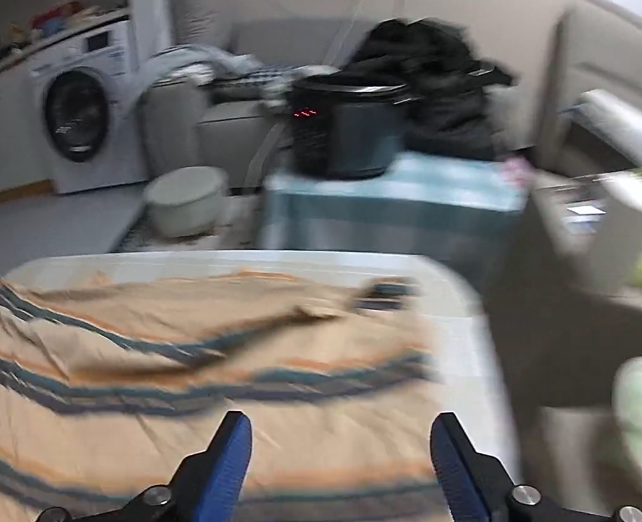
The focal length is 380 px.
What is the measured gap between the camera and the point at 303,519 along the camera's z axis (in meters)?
0.221

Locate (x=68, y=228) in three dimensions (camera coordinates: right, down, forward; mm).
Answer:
(-1258, -220, 1608)

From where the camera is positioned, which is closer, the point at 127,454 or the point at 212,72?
the point at 127,454

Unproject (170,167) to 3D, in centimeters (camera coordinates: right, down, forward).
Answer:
(-68.6, -45.0, 163.0)

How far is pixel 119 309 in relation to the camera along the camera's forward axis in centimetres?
39.3

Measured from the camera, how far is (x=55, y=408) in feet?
0.926

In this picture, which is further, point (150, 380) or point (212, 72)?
point (212, 72)

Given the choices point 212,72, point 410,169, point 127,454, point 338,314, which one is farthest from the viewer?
point 212,72

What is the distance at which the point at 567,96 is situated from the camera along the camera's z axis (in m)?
1.913

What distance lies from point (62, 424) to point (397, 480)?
0.304 meters

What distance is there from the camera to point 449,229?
81.1 centimetres

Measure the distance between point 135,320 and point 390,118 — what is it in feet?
2.138

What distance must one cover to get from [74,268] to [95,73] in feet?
4.901

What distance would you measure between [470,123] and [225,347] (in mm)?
1034

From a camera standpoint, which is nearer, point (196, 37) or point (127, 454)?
point (127, 454)

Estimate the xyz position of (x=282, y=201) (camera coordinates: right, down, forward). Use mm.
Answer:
(-81, -128, 802)

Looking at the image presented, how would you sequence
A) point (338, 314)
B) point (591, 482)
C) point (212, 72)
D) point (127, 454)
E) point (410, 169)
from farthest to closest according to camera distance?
point (212, 72) > point (410, 169) > point (338, 314) > point (127, 454) > point (591, 482)

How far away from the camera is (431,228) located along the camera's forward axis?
32.17 inches

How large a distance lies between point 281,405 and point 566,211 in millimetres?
505

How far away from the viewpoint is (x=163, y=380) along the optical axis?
0.317 m

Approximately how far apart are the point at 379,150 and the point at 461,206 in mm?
217

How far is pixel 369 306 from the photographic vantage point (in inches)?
15.72

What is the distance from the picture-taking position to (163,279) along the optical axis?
0.433 m
